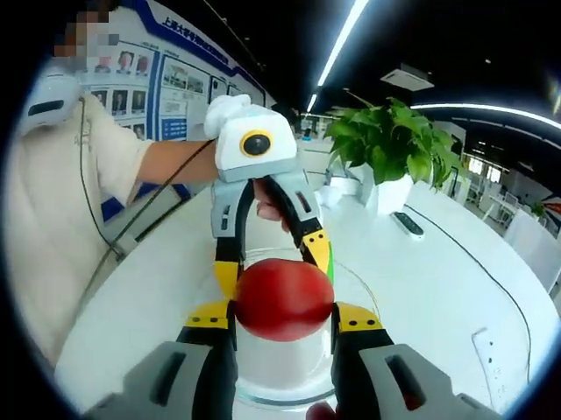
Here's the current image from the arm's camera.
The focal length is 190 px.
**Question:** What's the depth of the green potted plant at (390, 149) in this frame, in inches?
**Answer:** 13.7 in

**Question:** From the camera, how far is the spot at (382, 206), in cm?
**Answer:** 46.3 cm

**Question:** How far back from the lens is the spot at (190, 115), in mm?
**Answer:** 1921 mm

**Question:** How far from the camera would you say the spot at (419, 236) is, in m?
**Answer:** 0.356 m

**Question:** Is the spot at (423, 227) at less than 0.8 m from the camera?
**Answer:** Yes

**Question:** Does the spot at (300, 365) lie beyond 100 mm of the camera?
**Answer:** Yes

